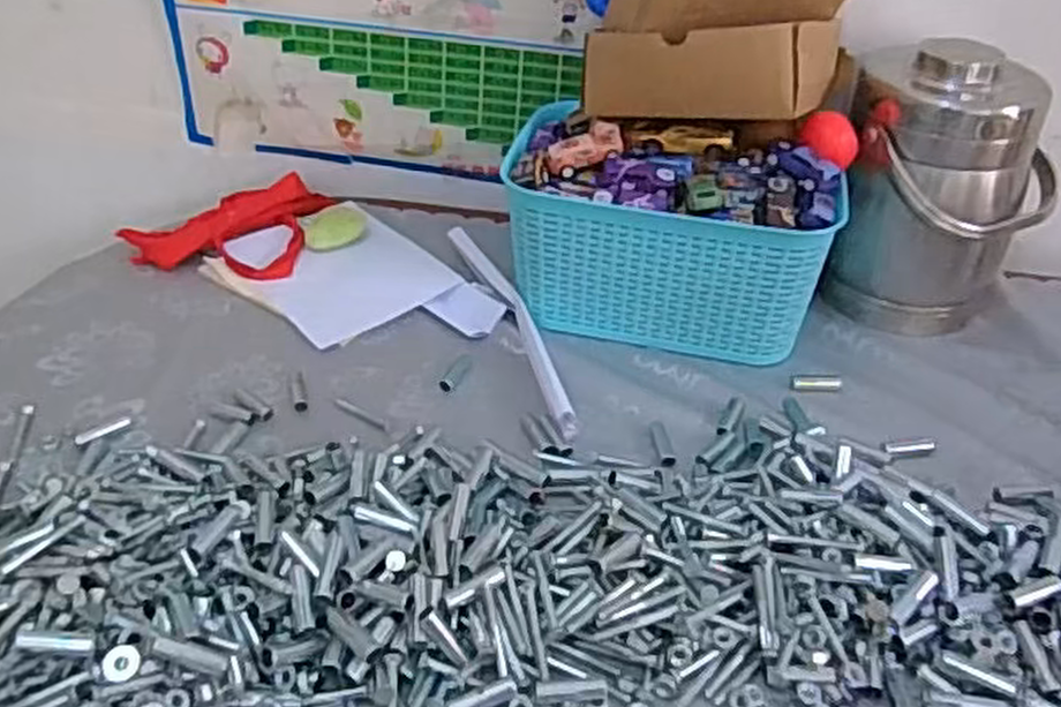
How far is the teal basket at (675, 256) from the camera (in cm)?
81.3
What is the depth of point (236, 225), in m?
0.917
